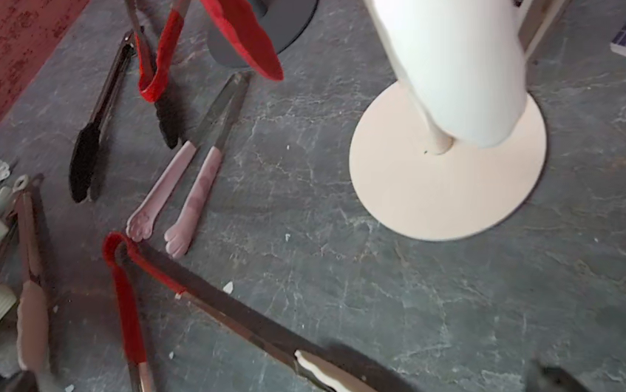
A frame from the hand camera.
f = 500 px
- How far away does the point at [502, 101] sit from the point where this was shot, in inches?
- 6.1 inches
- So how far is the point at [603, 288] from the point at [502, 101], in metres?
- 0.192 metres
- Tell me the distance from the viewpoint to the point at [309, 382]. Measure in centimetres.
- 34.4 centimetres
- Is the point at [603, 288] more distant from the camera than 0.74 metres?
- no
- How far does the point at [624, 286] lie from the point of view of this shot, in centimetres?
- 29.6 centimetres
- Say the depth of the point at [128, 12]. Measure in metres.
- 0.680 metres
